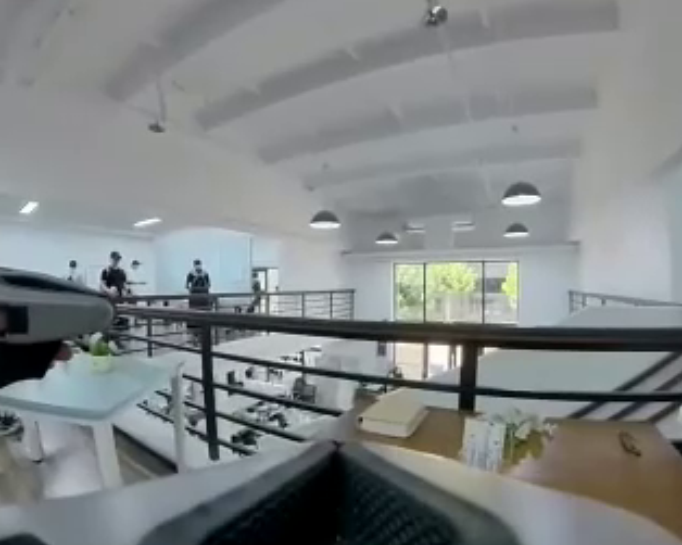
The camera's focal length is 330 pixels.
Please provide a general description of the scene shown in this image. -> The image shows a bright, white-walled interior viewed from an upper level, with a dark metal railing overlooking a lower floor that contains desks and chairs. Dome-shaped pendant lamps hang from the ceiling, a large window at the far end reveals greenery, and several people are visible on the left. In the foreground, a black gripper part extends over a work area near a brown surface that holds a book-like object and a small plant.
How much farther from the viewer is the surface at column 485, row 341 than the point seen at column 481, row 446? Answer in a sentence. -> It's 0.43 metres deeper.
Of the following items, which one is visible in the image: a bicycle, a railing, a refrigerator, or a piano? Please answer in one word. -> Railing
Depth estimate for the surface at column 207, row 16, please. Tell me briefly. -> 2.55 metres from the camera.
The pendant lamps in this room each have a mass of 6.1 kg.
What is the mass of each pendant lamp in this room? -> 6.1 kg
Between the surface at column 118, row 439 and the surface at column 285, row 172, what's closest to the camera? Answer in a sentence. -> The surface at column 118, row 439 is closest.
